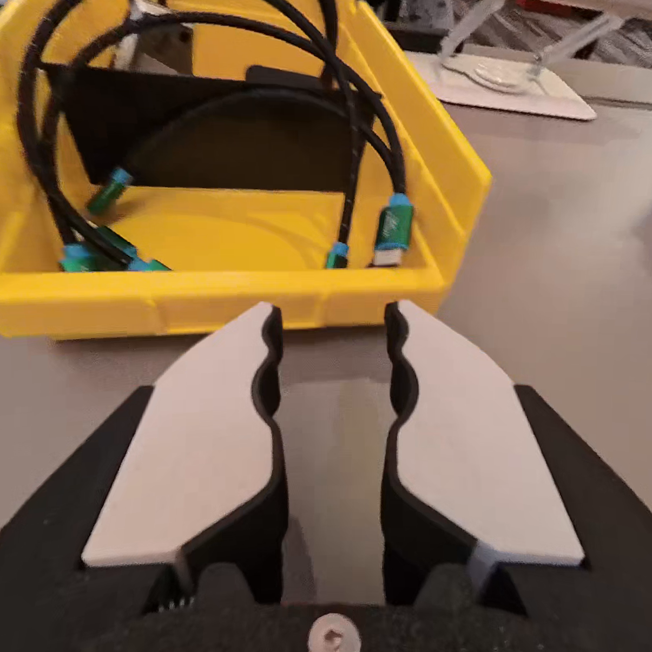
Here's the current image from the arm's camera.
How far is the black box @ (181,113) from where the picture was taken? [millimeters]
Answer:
277 millimeters
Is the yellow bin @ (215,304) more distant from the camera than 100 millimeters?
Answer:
yep
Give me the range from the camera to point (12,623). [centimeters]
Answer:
5.4 centimeters
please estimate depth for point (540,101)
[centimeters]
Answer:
53.5 centimeters
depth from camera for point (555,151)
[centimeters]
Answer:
45.8 centimeters
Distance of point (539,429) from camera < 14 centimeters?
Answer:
yep
